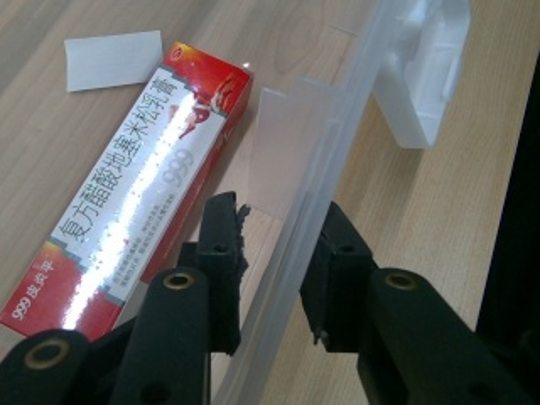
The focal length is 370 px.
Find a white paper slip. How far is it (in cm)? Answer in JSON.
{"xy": [113, 61], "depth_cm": 19.8}
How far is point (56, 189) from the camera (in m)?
0.18
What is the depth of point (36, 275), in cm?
13.9
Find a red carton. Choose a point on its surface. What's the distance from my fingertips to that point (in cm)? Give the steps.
Where the fingertips would meet: pixel (262, 223), depth ≈ 11.2 cm
Red carton: pixel (103, 250), depth ≈ 14.2 cm
Ahead = object depth − fingertip depth = 14.2 − 11.2 = 3.0 cm
Right of the fingertips ≈ -5.9 cm
Down from the fingertips ≈ 1.2 cm
Total distance = √(ahead² + right² + down²) = √(3.0² + (-5.9)² + 1.2²) = 6.7 cm
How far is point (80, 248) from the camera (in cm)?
14.2
